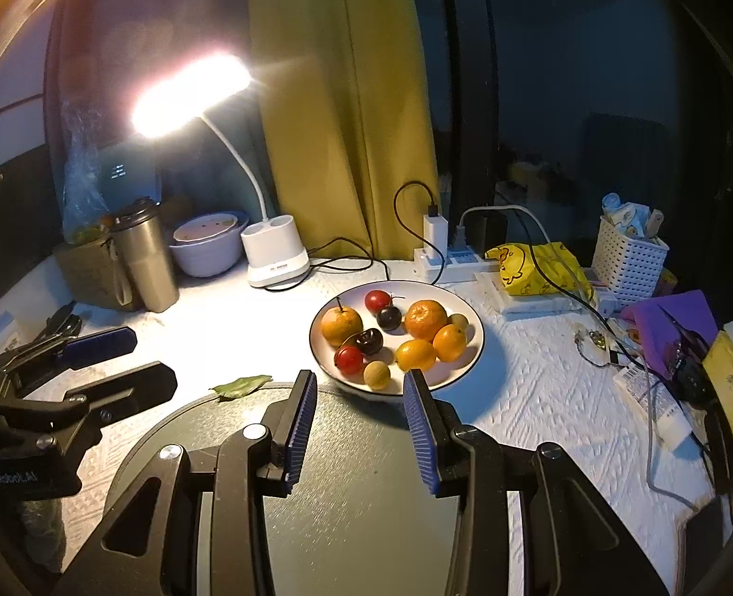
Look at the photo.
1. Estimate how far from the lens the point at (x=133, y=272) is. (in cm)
About 32.5 centimetres
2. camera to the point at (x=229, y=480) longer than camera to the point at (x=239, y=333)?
No
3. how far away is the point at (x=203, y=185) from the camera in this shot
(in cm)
About 48.0 centimetres
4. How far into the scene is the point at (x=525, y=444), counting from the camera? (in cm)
About 19.3 centimetres
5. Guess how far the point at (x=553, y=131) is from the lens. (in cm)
About 36.9 centimetres
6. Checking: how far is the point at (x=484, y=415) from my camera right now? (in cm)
About 22.5 centimetres
